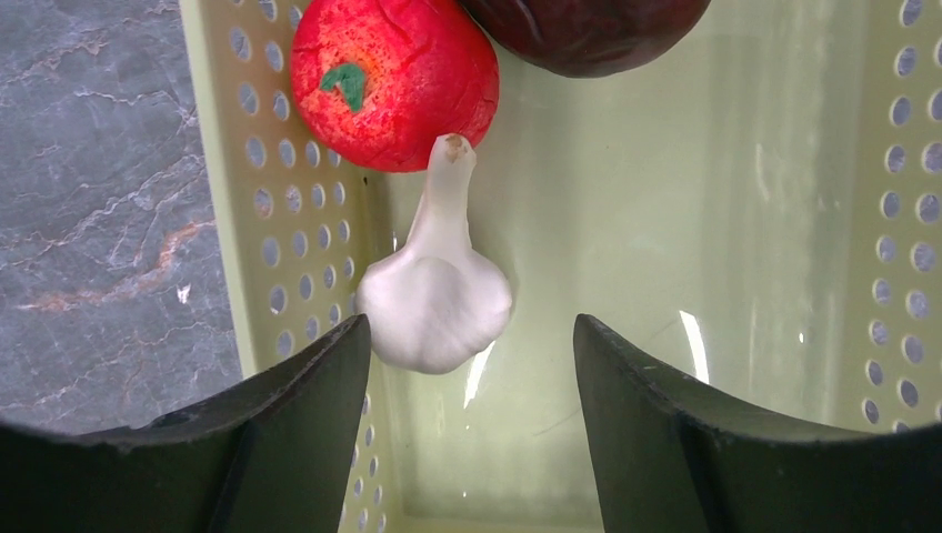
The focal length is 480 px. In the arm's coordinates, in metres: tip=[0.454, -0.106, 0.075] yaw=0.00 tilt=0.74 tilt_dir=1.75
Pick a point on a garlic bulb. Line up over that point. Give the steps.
Garlic bulb: pixel (433, 299)
Where the gripper would land: (489, 300)
Offset right in the image ≈ -0.021 m
Offset up in the image ≈ 0.002 m
Image right, in the arm's axes = (cos(yaw), sin(yaw)) = (cos(0.00), sin(0.00)) = (1.000, 0.000)
Image up, in the arm's axes = (-sin(yaw), cos(yaw)) = (0.000, 1.000)
Move = offset right × image right + offset up × image up = -0.021 × (1.000, 0.000) + 0.002 × (0.000, 1.000) = (-0.021, 0.002) m
Target = tip + move = (0.454, -0.106) + (-0.021, 0.002) = (0.433, -0.104) m
Length of the move = √((-0.021)² + 0.002²) = 0.021 m
Lined up before the move (within 0.02 m)? 0.021 ≥ 0.02, so no
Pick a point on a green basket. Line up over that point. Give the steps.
Green basket: pixel (665, 222)
Where the gripper would land: (489, 300)
Offset right in the image ≈ 0.068 m
Offset up in the image ≈ 0.029 m
Image right, in the arm's axes = (cos(yaw), sin(yaw)) = (cos(0.00), sin(0.00)) = (1.000, 0.000)
Image up, in the arm's axes = (-sin(yaw), cos(yaw)) = (0.000, 1.000)
Move = offset right × image right + offset up × image up = 0.068 × (1.000, 0.000) + 0.029 × (0.000, 1.000) = (0.068, 0.029) m
Target = tip + move = (0.454, -0.106) + (0.068, 0.029) = (0.522, -0.077) m
Length of the move = √(0.068² + 0.029²) = 0.074 m
Lined up before the move (within 0.02 m)? 0.074 ≥ 0.02, so no
